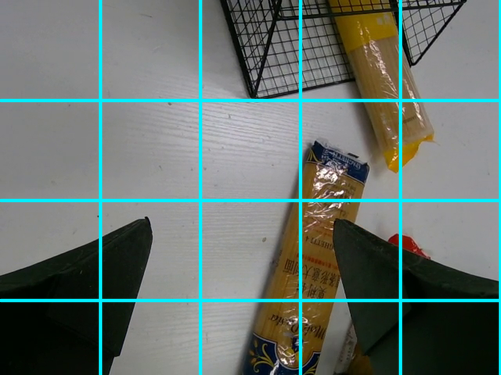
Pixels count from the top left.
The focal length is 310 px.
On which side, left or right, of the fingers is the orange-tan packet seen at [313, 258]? Right
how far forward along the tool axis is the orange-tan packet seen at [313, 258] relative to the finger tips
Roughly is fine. About 7 cm
